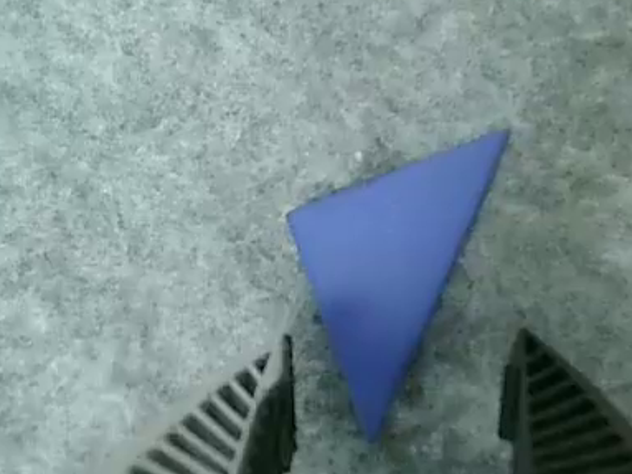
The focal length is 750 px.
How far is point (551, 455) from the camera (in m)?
0.103
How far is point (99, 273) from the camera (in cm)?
13.4
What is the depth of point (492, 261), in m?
0.134
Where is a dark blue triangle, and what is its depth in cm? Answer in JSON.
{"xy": [391, 268], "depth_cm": 12.6}
